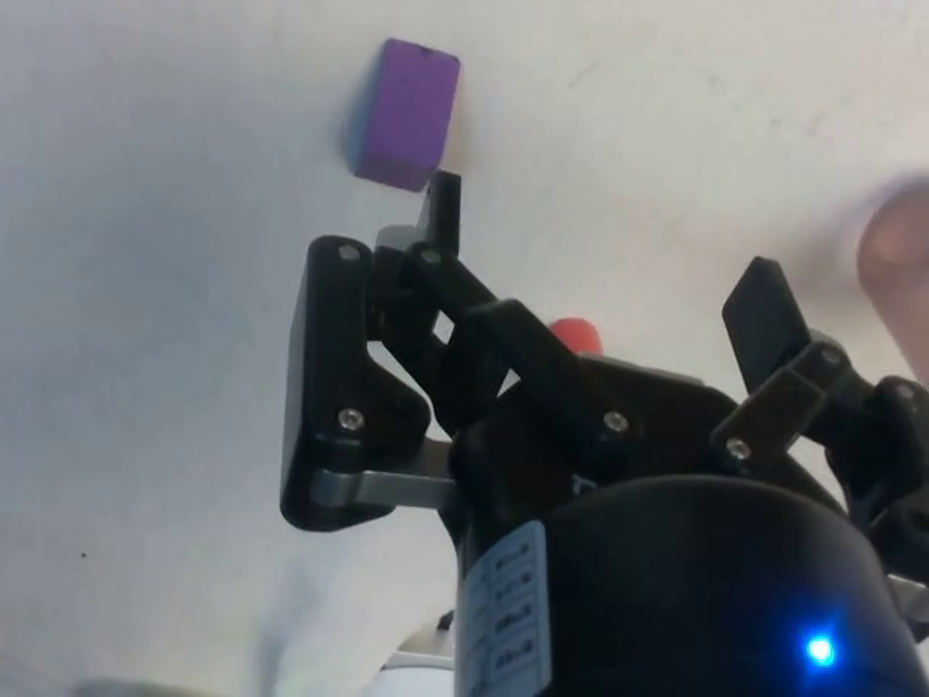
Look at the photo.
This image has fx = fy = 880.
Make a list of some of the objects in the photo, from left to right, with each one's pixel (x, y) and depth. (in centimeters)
- purple block: [410, 113]; 32.8 cm
- red object: [579, 334]; 40.6 cm

